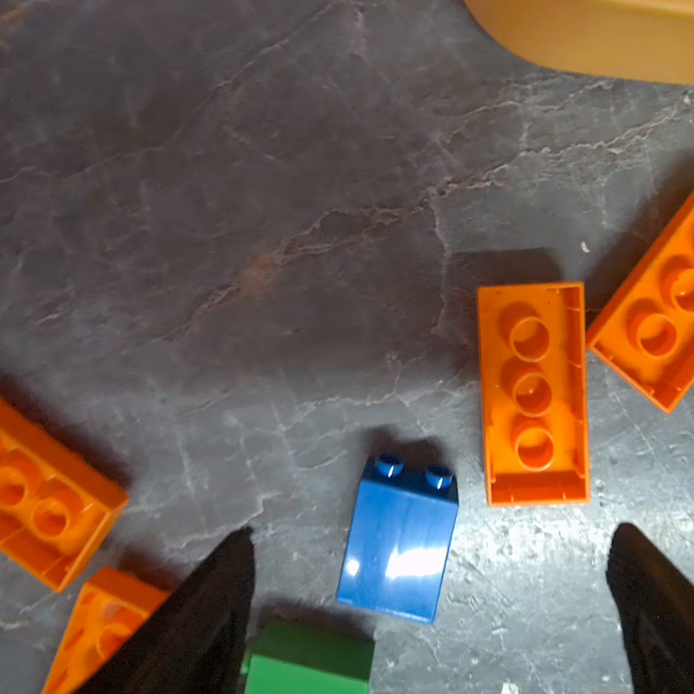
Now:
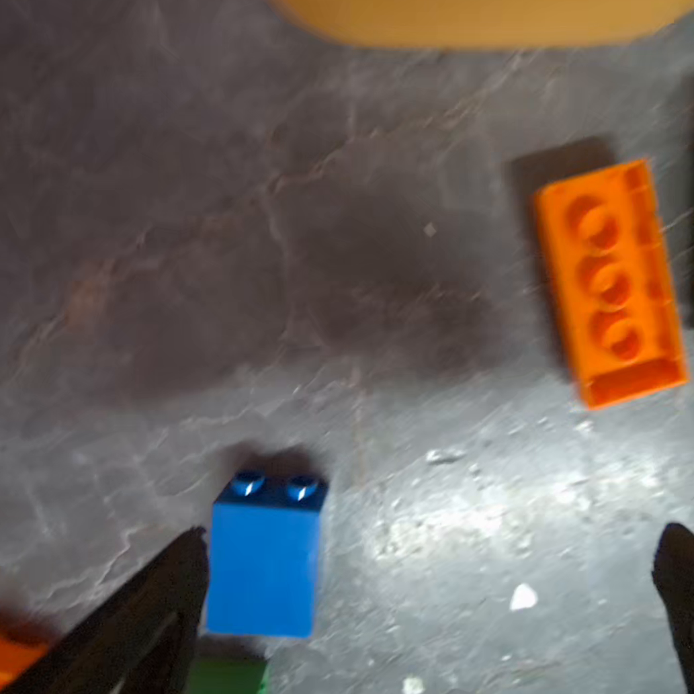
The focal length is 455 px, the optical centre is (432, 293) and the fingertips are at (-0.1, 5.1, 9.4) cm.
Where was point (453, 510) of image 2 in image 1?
[573, 522]
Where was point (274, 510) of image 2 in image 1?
[415, 495]
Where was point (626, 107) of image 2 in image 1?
out of view
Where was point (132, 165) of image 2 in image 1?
[318, 156]
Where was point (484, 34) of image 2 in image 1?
[674, 71]
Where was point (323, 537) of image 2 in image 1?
[454, 528]
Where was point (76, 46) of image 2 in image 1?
[284, 44]
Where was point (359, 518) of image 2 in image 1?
[481, 516]
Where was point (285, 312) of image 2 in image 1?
[438, 308]
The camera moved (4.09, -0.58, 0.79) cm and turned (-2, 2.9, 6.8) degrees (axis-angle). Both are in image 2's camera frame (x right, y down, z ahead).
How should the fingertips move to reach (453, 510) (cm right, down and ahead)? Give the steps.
In image 1: (573, 522)
Lens distortion: small
Corrected for the turn = (573, 522) rotated by (2, -2.9, -6.8) degrees = (570, 483)
Shift in x = 570 - 453 = 117 px
Pixels from centre = 570 - 432 = 138 px
Depth = (focal length × move right - pixels from centre × move ahead) / shift = (455 × 4.09 - 138 × 0.79) / 117 = (1860.95 - 109.02) / 117 = 1751.93 / 117 = 15.0 cm
Right of the camera ≈ 0.7 cm
Down from the camera ≈ 6.7 cm
From the fingertips = (right, down, depth) - fingertips = (0.7, 6.7, 15.0) - (-0.1, 5.1, 9.4) = (0.8, 1.6, 5.6) cm
Would closing now pinch that exact spot? no
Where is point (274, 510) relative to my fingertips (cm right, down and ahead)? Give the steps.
In image 1: (415, 495)
Lens distortion: small
Corrected for the turn = (415, 495) rotated by (2, -2.9, -6.8) degrees = (415, 479)
Shift in x = 415 - 274 = 141 px
Pixels from centre = 415 - 432 = -17 px
Depth = (focal length × move right - pixels from centre × move ahead) / shift = (455 × 4.09 - (-17) × 0.79) / 141 = (1860.95 - (-13.43)) / 141 = 1874.38 / 141 = 13.3 cm
Right of the camera ≈ -4.6 cm
Down from the camera ≈ 5.9 cm
From the fingertips = (right, down, depth) - fingertips = (-4.6, 5.9, 13.3) - (-0.1, 5.1, 9.4) = (-4.5, 0.8, 3.9) cm
Would closing now pinch that exact spot? no
